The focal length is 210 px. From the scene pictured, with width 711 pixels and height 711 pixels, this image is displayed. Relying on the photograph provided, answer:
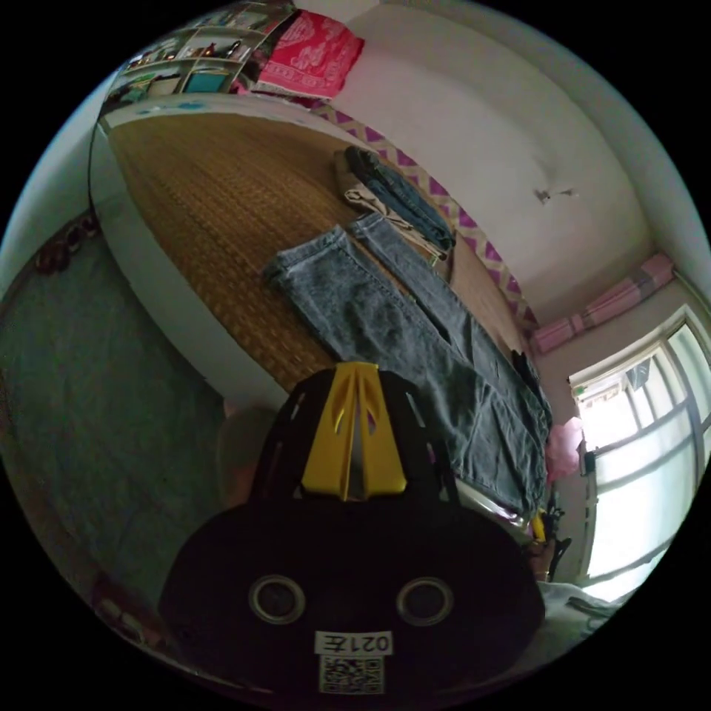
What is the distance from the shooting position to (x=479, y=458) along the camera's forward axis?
45.8 centimetres

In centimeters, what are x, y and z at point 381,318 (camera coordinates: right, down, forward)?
(4.0, -7.7, 35.7)

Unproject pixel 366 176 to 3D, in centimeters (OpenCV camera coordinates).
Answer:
(2.3, -55.7, 47.9)

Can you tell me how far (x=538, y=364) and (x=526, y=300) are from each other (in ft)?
2.64

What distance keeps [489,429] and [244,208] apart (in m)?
0.78

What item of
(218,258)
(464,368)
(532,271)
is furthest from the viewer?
(532,271)

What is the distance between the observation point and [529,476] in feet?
2.00

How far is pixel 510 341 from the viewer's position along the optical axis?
46.54 inches

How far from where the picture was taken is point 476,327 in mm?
733

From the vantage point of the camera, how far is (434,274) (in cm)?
63.3

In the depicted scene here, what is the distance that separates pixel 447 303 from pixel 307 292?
0.52 meters

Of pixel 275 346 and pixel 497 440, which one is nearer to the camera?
pixel 275 346

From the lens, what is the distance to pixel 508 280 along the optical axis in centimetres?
199.1

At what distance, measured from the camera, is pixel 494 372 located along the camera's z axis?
0.72m

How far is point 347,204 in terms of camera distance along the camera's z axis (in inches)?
19.52

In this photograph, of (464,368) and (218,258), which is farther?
(464,368)

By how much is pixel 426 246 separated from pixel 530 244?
2.08 meters

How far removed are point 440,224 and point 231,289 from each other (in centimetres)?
76.2

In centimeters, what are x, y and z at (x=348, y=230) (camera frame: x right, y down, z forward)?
(-2.3, -30.6, 43.0)

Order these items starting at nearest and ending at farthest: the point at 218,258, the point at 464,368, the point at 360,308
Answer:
the point at 218,258 → the point at 360,308 → the point at 464,368

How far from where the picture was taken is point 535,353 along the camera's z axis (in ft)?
6.58

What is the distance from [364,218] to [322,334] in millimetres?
391

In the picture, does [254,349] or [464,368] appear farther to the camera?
[464,368]
